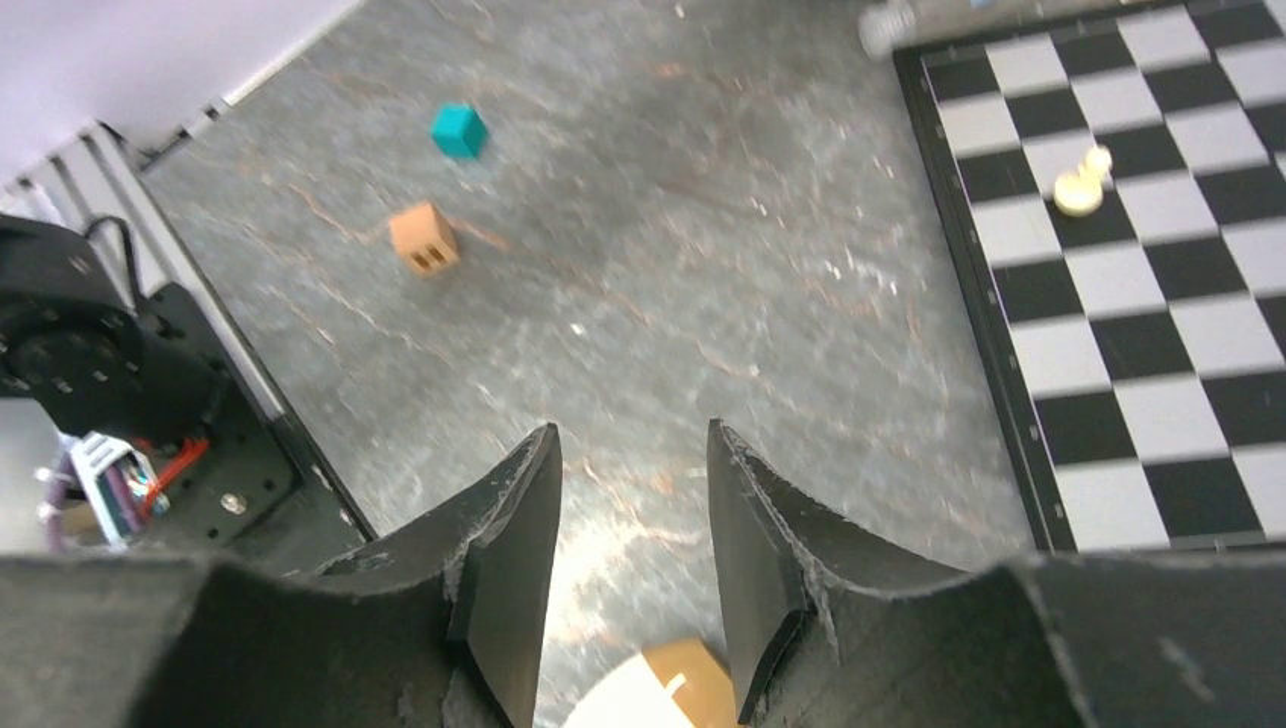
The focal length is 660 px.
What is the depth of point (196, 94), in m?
0.58
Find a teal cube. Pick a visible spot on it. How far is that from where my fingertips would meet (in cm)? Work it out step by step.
Where the fingertips would meet: pixel (632, 440), depth ≈ 15.0 cm
Teal cube: pixel (457, 135), depth ≈ 43.2 cm
Forward = object depth − fingertip depth = 43.2 − 15.0 = 28.2 cm
Right of the fingertips ≈ -11.9 cm
Down from the fingertips ≈ -16.9 cm
Straight-line distance = √(forward² + right² + down²) = √(28.2² + (-11.9)² + (-16.9)²) = 35.0 cm
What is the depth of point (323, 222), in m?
0.46
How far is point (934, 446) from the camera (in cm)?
32.4
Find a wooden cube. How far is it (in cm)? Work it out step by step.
Location: (422, 231)
Edge pixels: (408, 210), (438, 271)
Span in pixels = √((438 − 408)² + (271 − 210)²) = 68 px
Real span ≈ 4.1 cm
Distance from the camera = focal length × real span ÷ span in pixels = 660 × 4.1 ÷ 68 = 39.8 cm
